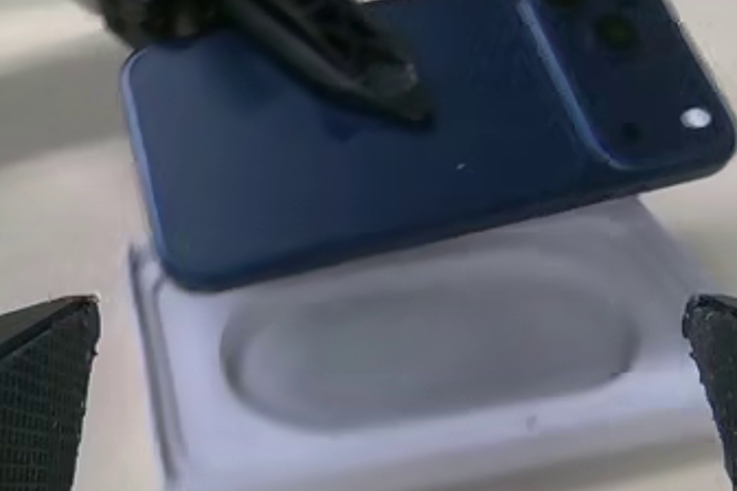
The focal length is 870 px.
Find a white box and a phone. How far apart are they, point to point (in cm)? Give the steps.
White box: pixel (496, 354), depth ≈ 24.9 cm
Phone: pixel (575, 97), depth ≈ 22.6 cm
Gap in the image plane ≈ 7.1 cm
Depth gap = 24.9 − 22.6 = 2.3 cm
Straight-line distance = √(gap in the image plane² + depth gap²) = √(7.1² + 2.3²) = 7.5 cm
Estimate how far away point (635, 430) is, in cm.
23.2
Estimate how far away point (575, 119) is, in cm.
22.4
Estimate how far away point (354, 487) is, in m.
0.220
